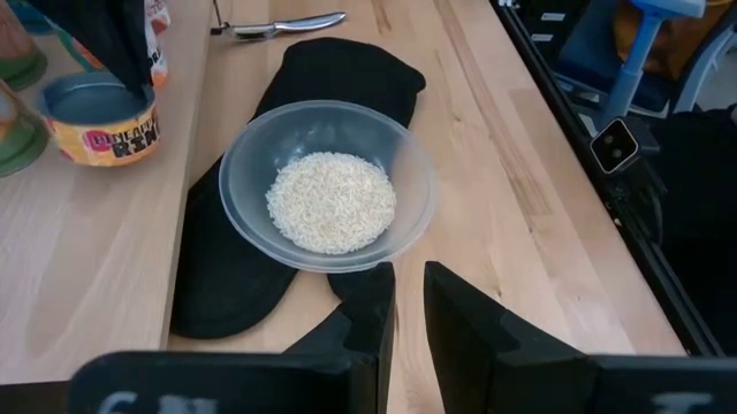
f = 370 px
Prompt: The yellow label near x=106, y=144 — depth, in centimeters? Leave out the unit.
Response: 23.1

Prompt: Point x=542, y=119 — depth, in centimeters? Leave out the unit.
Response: 43.8

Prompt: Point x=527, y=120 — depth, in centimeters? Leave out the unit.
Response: 43.3

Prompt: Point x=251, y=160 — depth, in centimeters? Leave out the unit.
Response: 28.8

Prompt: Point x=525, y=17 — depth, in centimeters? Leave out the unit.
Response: 69.8

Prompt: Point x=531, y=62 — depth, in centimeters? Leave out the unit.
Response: 50.0

